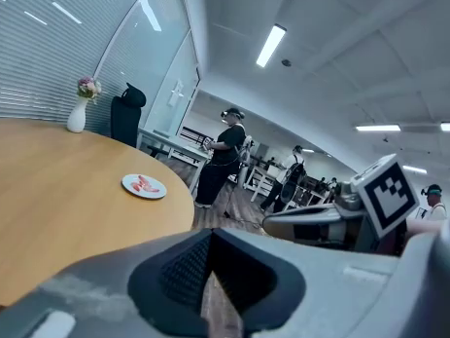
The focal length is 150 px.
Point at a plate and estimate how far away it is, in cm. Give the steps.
Pixel: (144, 186)
Endpoints: (121, 179), (166, 194)
Size in the image = sqrt((166 - 121)^2 + (194 - 179)^2) = 47 px
Physical size: about 15.6 cm
Depth = focal length * physical size / size in the image = 150 * 15.6 / 47 = 49.8 cm
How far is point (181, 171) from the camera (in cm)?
329.1
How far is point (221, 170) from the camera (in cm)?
199.6
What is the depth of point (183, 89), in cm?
290.3
